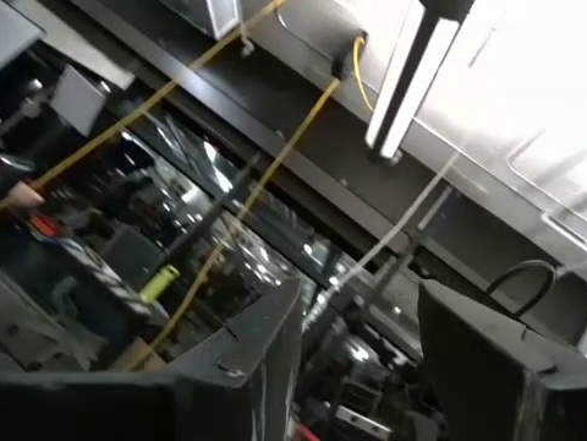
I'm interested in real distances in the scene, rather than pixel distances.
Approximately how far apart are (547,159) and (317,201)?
5.896 feet

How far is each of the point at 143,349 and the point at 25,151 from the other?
2145 mm

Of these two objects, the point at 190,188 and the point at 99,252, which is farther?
the point at 190,188

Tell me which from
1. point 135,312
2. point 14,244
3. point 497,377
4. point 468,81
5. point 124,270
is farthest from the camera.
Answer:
point 14,244

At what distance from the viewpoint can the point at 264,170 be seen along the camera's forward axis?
3602 millimetres

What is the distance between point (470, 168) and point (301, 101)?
1.579 meters

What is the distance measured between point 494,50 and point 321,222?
1.929 m

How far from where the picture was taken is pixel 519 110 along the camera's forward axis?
2.327 metres

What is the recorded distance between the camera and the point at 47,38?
361.1 centimetres

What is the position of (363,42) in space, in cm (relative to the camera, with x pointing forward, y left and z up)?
(280.2, -50.4, 126.9)

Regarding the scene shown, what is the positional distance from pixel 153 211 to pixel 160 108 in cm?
98.1

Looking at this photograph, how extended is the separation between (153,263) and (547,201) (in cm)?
290.0

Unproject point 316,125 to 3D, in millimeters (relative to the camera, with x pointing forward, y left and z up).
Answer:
(3567, -208, 852)

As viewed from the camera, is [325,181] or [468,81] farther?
[325,181]

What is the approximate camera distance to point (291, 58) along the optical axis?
3.563 m

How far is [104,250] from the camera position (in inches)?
117.55

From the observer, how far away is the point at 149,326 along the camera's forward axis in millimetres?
2014

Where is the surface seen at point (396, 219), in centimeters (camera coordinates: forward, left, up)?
(341.4, -90.5, 0.5)

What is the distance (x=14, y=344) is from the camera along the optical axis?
2609 millimetres

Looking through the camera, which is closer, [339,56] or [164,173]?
[339,56]

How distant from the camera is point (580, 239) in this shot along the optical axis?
9.121ft

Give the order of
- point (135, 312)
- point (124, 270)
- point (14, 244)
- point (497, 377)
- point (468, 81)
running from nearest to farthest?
point (497, 377)
point (135, 312)
point (468, 81)
point (124, 270)
point (14, 244)

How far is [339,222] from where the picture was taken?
3488mm
